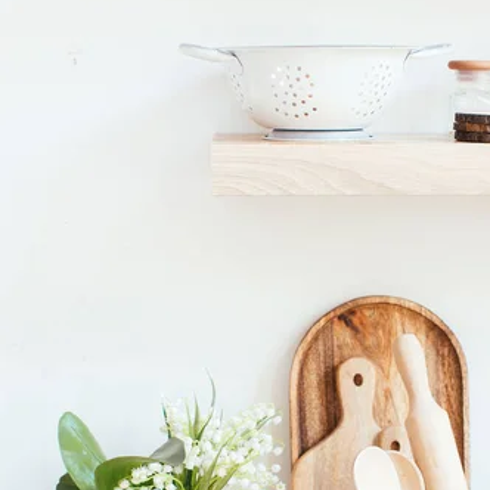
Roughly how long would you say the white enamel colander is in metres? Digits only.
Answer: 0.26
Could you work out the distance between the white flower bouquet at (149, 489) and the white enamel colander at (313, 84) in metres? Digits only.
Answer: 0.44
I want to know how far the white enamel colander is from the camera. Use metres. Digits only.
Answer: 1.82
